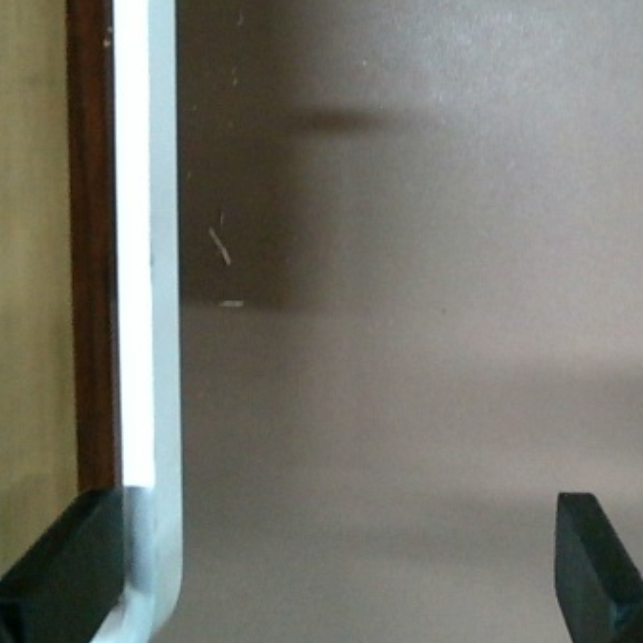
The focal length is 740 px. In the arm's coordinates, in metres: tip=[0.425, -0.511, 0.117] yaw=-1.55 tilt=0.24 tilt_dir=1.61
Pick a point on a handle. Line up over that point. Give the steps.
Handle: pixel (147, 244)
Spot straight below the gripper: (438, 361)
Offset right in the image ~ -0.032 m
Offset up in the image ~ 0.062 m
Image right, in the arm's axes = (cos(yaw), sin(yaw)) = (cos(-1.55), sin(-1.55)) = (0.021, -1.000)
Image up, in the arm's axes = (-sin(yaw), cos(yaw)) = (1.000, 0.021)
Move = offset right * image right + offset up * image up = -0.032 * (0.021, -1.000) + 0.062 * (1.000, 0.021) = (0.061, 0.033) m
Goal = tip + move = (0.425, -0.511) + (0.061, 0.033) = (0.486, -0.478) m
Distance to move = sqrt(0.061**2 + 0.033**2) = 0.069 m
Lined up already (within 0.02 m)? 0.069 >= 0.02, so no
